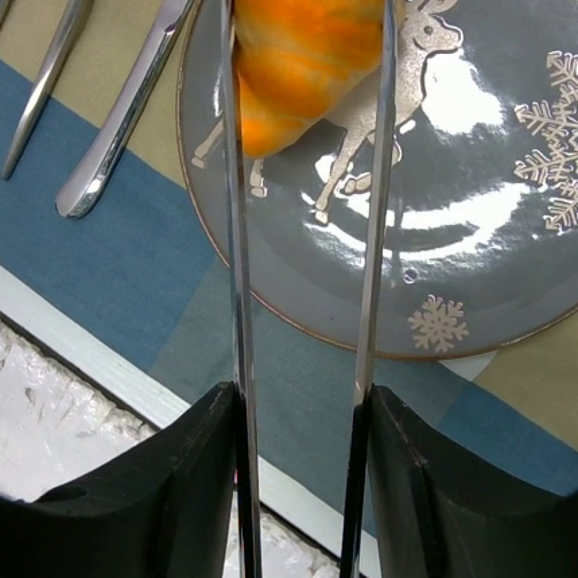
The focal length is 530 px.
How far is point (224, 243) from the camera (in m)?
0.250
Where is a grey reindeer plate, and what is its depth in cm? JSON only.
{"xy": [550, 120], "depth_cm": 21.8}
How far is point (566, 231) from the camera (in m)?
0.221
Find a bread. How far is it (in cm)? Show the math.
Position in the image: (303, 53)
Edge pixels: (239, 78), (363, 78)
Span in the image = 363 - 239 = 124 px
Real span ≈ 4.7 cm
Depth = focal length * real span / span in the image = 530 * 4.7 / 124 = 20.1 cm
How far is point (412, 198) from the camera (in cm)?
23.7
